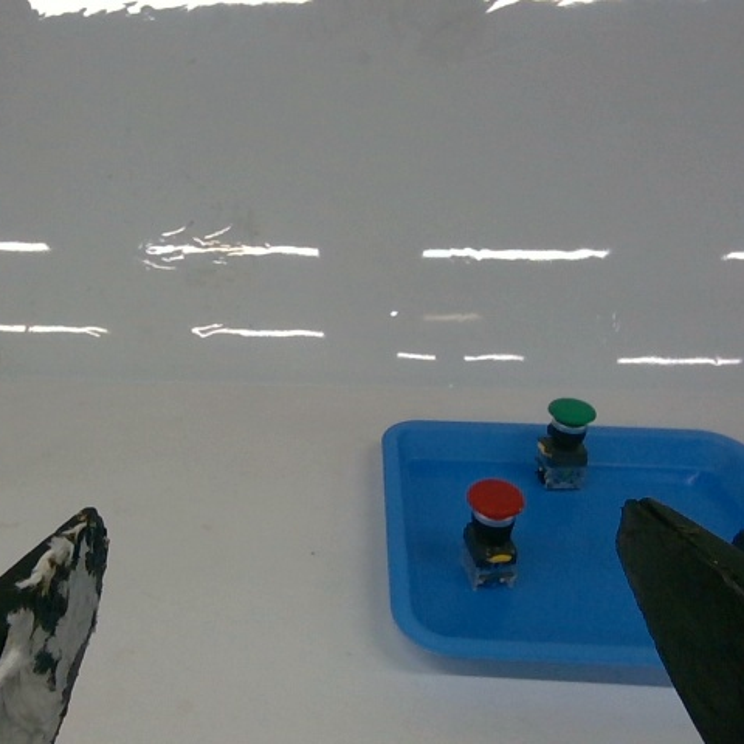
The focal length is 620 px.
Q: What's the distance between the gripper's fingertips and the round red-capped push button at (493, 499)?
A: about 35.2 centimetres
